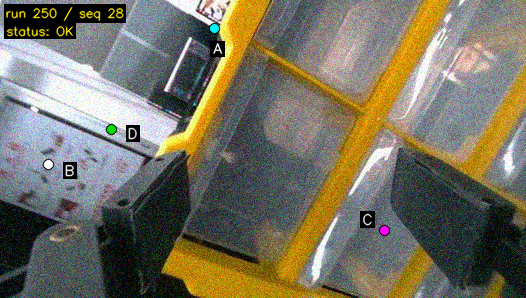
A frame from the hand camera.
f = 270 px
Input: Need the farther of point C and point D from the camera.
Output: Point D.
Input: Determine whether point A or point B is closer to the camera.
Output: Point B.
